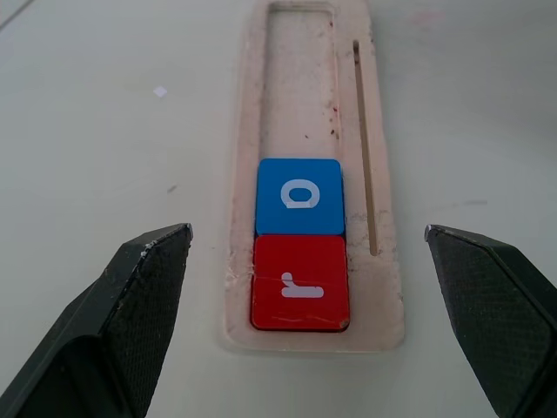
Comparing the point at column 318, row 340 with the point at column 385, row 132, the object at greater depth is the point at column 385, row 132.
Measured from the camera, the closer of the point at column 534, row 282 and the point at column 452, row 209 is the point at column 534, row 282.
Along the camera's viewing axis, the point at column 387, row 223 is 12 cm out.
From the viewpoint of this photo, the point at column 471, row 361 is 8 cm away.
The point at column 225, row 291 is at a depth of 11 cm.
